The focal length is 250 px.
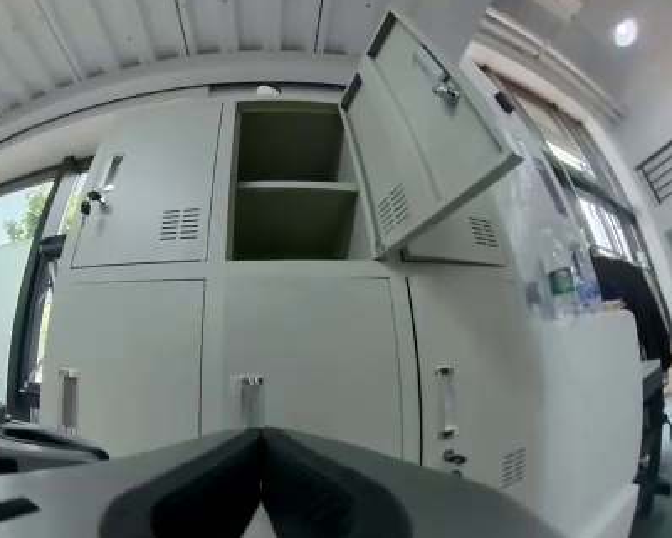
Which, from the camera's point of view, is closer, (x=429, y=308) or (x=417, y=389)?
(x=417, y=389)

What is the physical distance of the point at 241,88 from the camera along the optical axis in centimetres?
125.9

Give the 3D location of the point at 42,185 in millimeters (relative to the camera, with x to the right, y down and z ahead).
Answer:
(-1997, -713, 1023)

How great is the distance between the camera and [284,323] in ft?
1.150

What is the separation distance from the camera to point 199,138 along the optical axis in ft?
1.505

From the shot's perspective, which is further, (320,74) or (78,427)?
(320,74)

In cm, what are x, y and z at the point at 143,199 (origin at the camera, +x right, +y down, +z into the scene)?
(-34.1, -14.2, 37.5)

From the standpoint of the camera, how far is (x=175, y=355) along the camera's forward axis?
0.292m

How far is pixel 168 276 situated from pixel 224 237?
110 mm

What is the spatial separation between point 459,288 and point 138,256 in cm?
55.1

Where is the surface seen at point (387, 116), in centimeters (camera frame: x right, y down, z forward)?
(10.3, -27.3, 44.8)

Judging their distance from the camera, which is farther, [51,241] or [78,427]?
[51,241]

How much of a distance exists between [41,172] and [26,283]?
1002mm

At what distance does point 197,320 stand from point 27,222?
1.946 m

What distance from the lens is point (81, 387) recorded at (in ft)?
0.743

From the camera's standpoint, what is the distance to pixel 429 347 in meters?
0.392

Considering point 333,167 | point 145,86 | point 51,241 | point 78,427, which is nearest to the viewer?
point 78,427

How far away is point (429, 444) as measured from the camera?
33.2 cm

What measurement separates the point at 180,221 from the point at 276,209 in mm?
233

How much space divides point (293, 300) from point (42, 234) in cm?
164.1

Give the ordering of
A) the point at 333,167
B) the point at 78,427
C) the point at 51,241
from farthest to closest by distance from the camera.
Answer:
the point at 51,241 > the point at 333,167 > the point at 78,427

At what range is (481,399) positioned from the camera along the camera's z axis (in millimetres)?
379

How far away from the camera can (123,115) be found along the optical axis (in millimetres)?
452
